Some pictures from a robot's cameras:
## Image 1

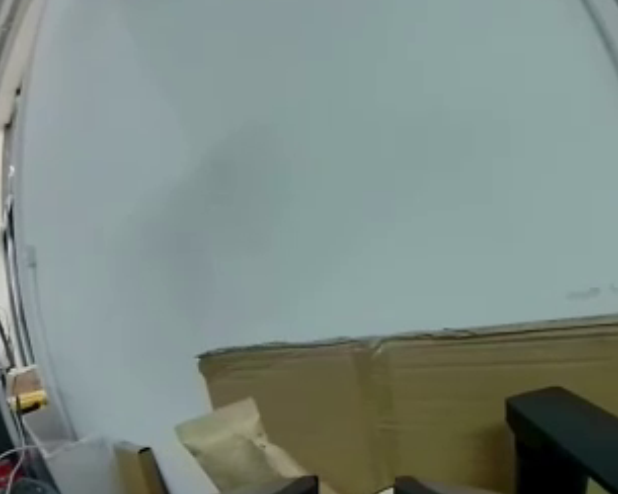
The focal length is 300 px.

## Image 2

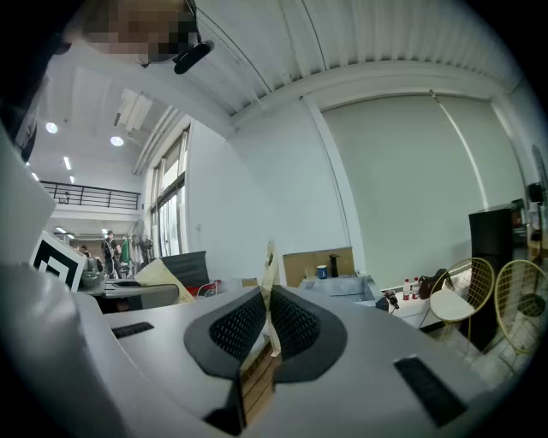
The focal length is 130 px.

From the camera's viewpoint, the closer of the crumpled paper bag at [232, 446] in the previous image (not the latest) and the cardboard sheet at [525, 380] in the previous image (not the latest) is the crumpled paper bag.
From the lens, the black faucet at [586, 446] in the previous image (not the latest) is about 82 mm away.
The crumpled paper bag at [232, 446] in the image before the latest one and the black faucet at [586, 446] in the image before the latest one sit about 188 mm from each other.
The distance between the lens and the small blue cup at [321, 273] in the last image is 857 mm.
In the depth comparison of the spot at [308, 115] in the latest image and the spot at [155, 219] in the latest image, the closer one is the spot at [308, 115] in the latest image.
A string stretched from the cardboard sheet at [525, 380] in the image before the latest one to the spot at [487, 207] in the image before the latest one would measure 154 mm.
